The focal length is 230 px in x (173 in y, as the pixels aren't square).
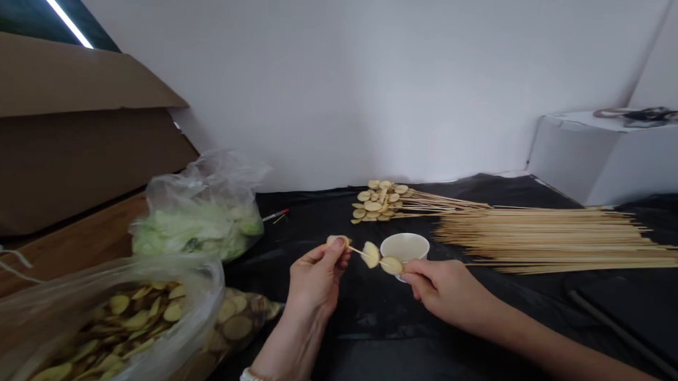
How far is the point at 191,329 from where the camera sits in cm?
25.7

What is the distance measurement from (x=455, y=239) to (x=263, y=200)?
597 mm

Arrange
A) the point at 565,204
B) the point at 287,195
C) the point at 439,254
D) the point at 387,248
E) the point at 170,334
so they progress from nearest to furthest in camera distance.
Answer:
the point at 170,334
the point at 387,248
the point at 439,254
the point at 565,204
the point at 287,195

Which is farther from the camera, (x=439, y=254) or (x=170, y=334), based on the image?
(x=439, y=254)

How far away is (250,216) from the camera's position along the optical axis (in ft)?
1.698

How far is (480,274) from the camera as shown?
327 millimetres

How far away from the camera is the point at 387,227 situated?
1.651 feet

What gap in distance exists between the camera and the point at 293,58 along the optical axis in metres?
0.615

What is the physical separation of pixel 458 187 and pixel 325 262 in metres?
0.482

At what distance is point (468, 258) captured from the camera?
1.186 ft

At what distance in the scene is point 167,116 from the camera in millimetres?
607

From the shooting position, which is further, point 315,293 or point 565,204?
point 565,204

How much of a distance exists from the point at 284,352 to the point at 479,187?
0.596 m

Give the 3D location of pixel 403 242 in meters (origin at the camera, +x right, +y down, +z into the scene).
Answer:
(0.101, 0.108, 0.342)

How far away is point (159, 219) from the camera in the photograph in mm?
429

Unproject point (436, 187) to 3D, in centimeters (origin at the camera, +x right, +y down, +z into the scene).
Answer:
(28.8, -1.1, 62.6)

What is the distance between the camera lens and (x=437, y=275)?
9.01 inches

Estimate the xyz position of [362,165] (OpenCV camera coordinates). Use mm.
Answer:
(74, -98, 679)

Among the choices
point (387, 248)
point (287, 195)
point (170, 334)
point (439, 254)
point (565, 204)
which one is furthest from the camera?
point (287, 195)

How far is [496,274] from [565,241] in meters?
0.155

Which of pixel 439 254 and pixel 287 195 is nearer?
pixel 439 254

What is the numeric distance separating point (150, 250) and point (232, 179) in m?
0.192

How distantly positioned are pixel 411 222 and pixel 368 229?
103 mm
